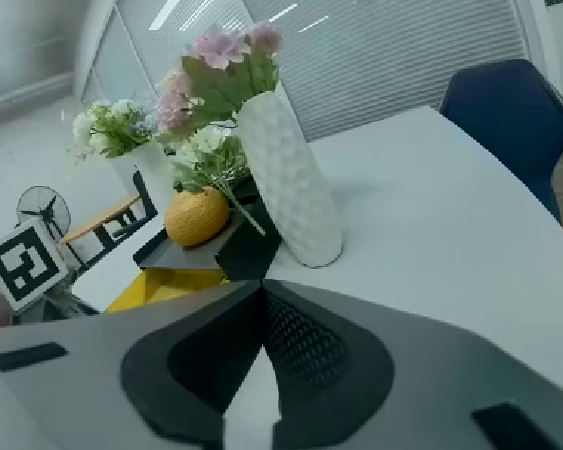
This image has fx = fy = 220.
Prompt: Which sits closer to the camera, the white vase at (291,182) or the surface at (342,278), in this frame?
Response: white vase at (291,182)

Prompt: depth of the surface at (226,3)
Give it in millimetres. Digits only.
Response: 782

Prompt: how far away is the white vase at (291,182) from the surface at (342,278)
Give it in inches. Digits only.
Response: 4.7

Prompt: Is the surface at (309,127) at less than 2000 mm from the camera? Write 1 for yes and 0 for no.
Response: 1

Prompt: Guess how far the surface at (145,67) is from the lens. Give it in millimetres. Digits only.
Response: 1340

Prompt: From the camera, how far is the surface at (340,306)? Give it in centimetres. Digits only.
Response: 8.9

